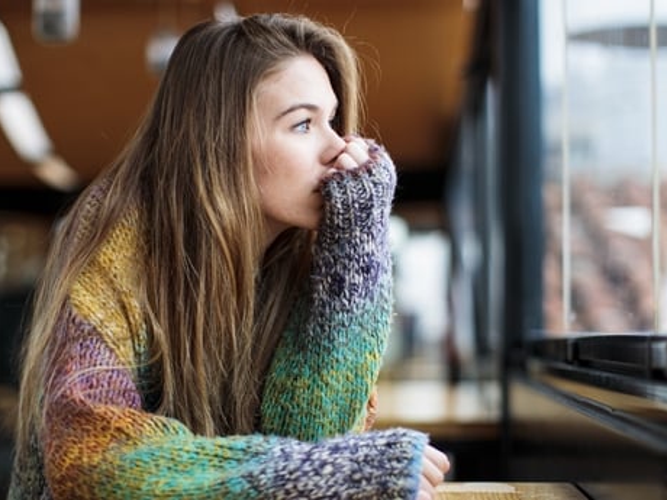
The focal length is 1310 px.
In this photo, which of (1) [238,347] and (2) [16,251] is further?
(2) [16,251]

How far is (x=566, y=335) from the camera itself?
276cm

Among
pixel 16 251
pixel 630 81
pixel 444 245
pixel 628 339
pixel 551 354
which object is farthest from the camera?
pixel 444 245

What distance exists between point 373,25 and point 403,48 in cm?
66

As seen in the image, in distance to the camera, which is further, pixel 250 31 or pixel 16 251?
pixel 16 251

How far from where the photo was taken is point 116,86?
10252 millimetres

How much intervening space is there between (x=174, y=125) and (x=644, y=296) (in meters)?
0.76

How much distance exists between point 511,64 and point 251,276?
141 inches

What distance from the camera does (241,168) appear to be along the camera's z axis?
142cm

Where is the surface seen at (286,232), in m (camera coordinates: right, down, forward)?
(-0.06, -0.02, 1.59)

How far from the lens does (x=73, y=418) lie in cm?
118

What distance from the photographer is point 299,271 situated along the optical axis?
1.56 metres

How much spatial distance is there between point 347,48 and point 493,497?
0.57 meters

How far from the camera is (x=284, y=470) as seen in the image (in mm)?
1121

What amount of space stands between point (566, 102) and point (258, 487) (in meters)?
2.37

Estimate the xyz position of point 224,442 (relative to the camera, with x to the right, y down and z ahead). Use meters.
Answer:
(-0.10, 0.17, 1.17)

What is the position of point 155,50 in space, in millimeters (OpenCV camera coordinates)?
(-942, -1062, 6953)

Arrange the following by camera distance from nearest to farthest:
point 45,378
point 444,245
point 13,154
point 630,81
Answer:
point 45,378
point 630,81
point 13,154
point 444,245

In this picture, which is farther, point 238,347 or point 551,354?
point 551,354

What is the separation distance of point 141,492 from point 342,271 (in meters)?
0.40

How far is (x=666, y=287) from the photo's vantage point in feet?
5.29

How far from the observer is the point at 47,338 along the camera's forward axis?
1322 mm

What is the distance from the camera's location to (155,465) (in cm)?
113
